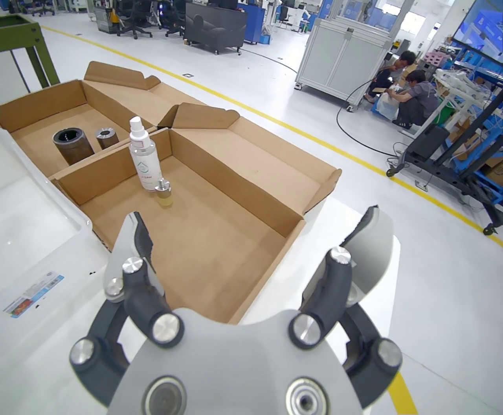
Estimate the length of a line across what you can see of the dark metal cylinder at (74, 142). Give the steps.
Real size ≈ 5.2 cm
Edge pixels: (59, 151), (86, 137)
Size in the image = √((86 − 59)² + (151 − 137)²) = 30 px
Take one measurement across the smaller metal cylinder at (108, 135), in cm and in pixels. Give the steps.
Real size ≈ 3.9 cm
Edge pixels: (97, 141), (115, 132)
Size in the image = √((115 − 97)² + (141 − 132)²) = 20 px
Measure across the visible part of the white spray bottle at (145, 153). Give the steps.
Real size ≈ 4.0 cm
Edge pixels: (132, 158), (156, 150)
Size in the image = √((156 − 132)² + (158 − 150)²) = 25 px
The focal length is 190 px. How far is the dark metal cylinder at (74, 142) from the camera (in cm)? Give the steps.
Distance from the camera = focal length × real size / size in the image = 190 × 5.2 / 30 = 32.9 cm
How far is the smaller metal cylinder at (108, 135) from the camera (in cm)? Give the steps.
Distance from the camera = focal length × real size / size in the image = 190 × 3.9 / 20 = 37.0 cm
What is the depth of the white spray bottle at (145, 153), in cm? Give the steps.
Distance from the camera = focal length × real size / size in the image = 190 × 4.0 / 25 = 30.4 cm
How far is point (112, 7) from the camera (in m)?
2.89
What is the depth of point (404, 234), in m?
1.21
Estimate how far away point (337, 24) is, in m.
2.06
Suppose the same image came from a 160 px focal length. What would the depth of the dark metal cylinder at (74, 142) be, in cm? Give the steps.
Distance from the camera = focal length × real size / size in the image = 160 × 5.2 / 30 = 27.7 cm
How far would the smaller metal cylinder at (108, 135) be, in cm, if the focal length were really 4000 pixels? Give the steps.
Distance from the camera = focal length × real size / size in the image = 4000 × 3.9 / 20 = 780.0 cm
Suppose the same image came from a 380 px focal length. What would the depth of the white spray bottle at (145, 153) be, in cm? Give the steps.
Distance from the camera = focal length × real size / size in the image = 380 × 4.0 / 25 = 60.8 cm
